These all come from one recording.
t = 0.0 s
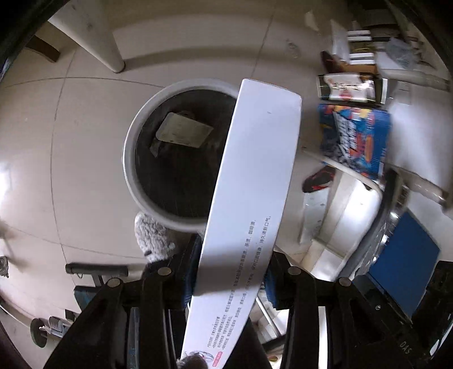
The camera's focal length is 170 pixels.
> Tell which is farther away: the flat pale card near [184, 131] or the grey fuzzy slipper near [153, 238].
grey fuzzy slipper
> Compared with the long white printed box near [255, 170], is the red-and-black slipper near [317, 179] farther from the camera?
Yep
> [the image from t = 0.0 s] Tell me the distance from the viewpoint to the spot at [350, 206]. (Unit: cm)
75.1
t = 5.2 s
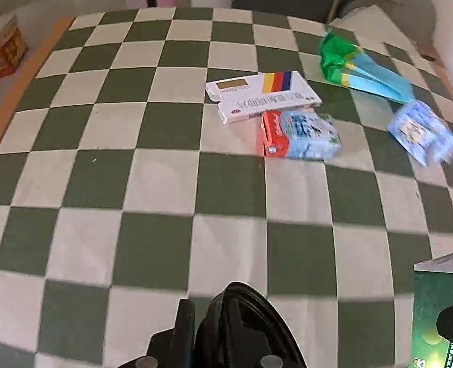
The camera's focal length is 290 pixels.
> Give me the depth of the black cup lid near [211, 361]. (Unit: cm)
8.5
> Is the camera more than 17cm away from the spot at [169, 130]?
Yep
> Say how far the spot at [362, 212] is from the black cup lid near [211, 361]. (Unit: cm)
26.8
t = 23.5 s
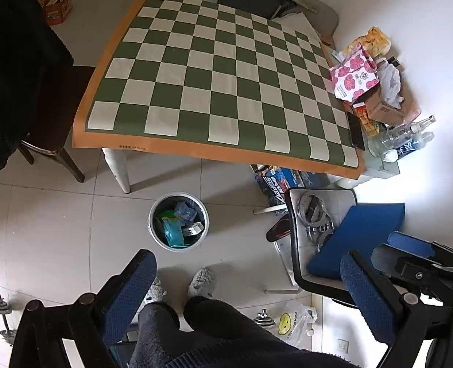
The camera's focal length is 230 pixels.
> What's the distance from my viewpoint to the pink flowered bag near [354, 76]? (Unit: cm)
63.8
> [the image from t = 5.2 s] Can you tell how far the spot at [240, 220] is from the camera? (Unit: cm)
28.0
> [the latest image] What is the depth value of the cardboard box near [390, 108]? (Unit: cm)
62.7
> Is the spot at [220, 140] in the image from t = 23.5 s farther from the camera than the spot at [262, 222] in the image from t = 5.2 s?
Yep
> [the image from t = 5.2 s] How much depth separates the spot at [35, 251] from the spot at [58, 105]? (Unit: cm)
10.2
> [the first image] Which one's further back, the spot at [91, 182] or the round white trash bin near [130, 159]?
spot at [91, 182]
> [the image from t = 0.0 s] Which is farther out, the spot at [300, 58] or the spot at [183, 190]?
spot at [300, 58]
